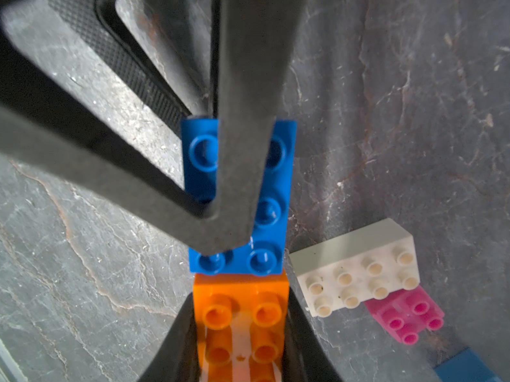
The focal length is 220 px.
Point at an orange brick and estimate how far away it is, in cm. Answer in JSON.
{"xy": [241, 303], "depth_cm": 7.2}
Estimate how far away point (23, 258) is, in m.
0.142
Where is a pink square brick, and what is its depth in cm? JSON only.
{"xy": [406, 312], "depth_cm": 13.2}
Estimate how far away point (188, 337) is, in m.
0.066
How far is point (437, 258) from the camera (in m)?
0.141
